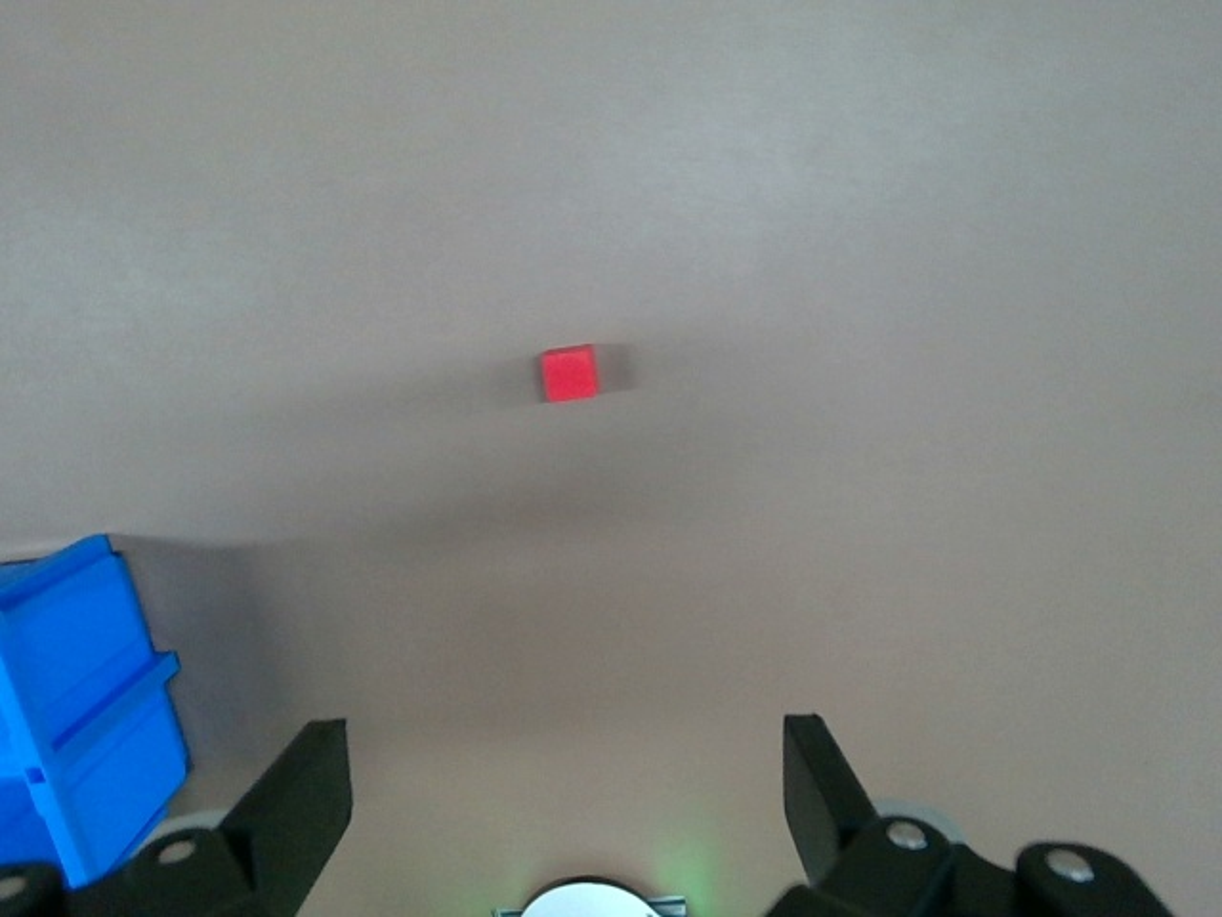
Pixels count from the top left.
Tell me the width of the red cube in the real world. I need it in centimetres. No need to be exact. Digits only.
Answer:
4
Distance between the blue bin at x=96, y=765 and the red cube at x=569, y=367 please
I need it in centimetres. No need to be exact. Digits only.
Answer:
47
